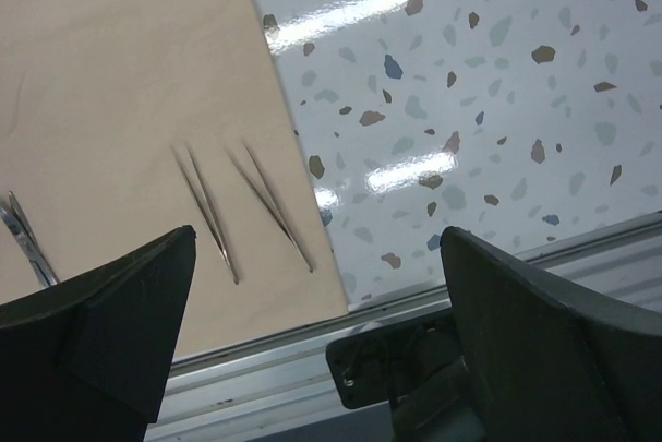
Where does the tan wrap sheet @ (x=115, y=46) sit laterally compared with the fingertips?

0.166 meters left.

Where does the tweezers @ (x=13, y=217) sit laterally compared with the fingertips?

0.271 meters left.

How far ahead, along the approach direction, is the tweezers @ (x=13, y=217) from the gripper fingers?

0.136 meters.

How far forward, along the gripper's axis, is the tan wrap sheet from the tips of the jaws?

0.225 meters.

